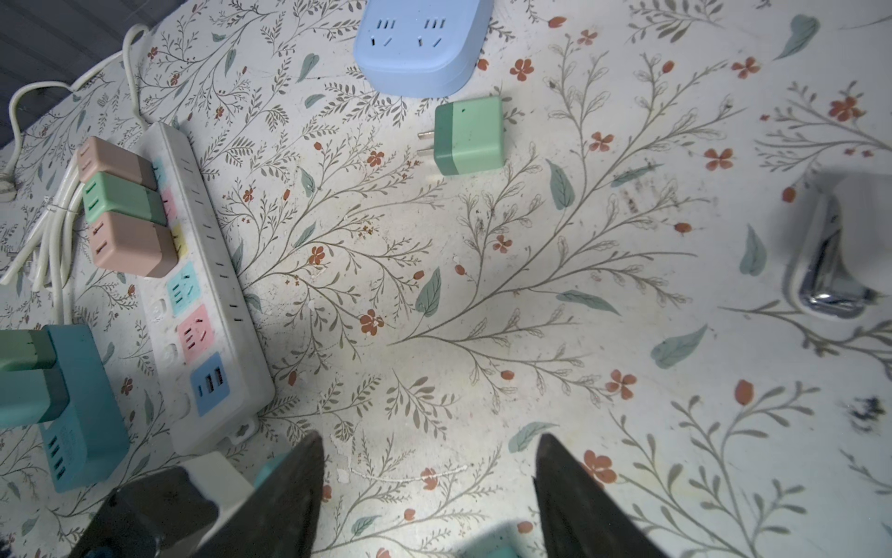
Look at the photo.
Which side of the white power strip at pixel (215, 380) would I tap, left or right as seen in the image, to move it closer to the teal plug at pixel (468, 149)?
left
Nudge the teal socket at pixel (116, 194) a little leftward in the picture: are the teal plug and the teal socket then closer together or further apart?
further apart
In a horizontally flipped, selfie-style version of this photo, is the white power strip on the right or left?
right
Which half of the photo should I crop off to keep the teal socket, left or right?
right
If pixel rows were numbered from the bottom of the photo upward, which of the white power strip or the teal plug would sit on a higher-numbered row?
the teal plug
